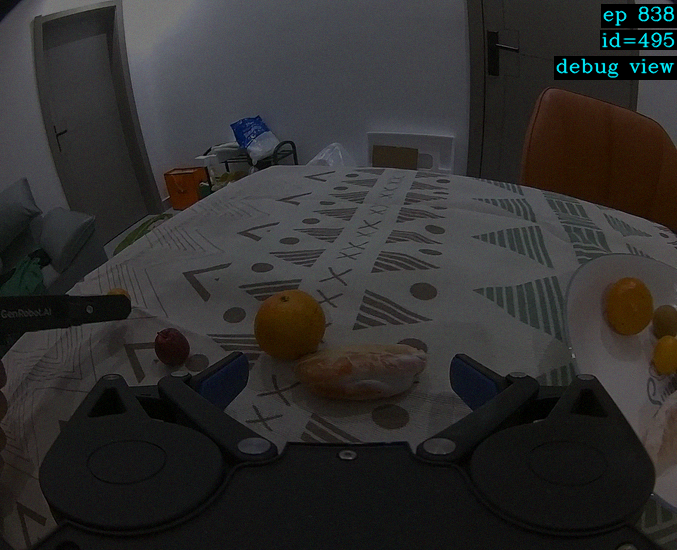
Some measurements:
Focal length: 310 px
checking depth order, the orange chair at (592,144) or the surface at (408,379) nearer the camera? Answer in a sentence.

Looking at the orange chair at (592,144) and the surface at (408,379), what sits nearer the lens is the surface at (408,379).

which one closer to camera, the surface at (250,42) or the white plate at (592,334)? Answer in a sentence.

Looking at the surface at (250,42) and the white plate at (592,334), what sits nearer the lens is the white plate at (592,334).

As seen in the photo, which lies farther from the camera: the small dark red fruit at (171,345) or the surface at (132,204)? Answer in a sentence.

Between the surface at (132,204) and the small dark red fruit at (171,345), the one that lies farther from the camera is the surface at (132,204).

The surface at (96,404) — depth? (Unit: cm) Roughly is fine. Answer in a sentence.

The camera is separated from the surface at (96,404) by 6 cm.

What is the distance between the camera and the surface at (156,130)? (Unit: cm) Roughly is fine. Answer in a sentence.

The distance between the camera and the surface at (156,130) comes out to 207 cm.

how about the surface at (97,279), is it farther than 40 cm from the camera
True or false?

false

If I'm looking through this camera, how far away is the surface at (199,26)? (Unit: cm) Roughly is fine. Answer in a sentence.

From the lens, the surface at (199,26) is about 144 cm away.

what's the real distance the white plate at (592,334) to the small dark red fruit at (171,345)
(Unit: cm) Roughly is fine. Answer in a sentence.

The 3D distance between the white plate at (592,334) and the small dark red fruit at (171,345) comes to 27 cm.

